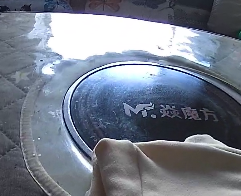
Q: Is the spot at pixel (50, 184) less than 0.08 m away from where the picture was taken? Return a boolean.
A: false
Q: Estimate how far the cream garment near (223, 188) lies from the round black hotplate near (162, 109) in the physical scene. A rough figure will do.
A: 0.13 m
Q: camera to the round black hotplate near (162, 109) distance pls
A rough figure will do.
A: 0.30 m
Q: Need the camera-distance difference: the spot at pixel (137, 131) minus the spot at pixel (234, 154). A rough figure will do.
A: 0.05 m
Q: Distance, the spot at pixel (66, 126) to the spot at pixel (154, 161)? A rough figure will do.
A: 0.10 m
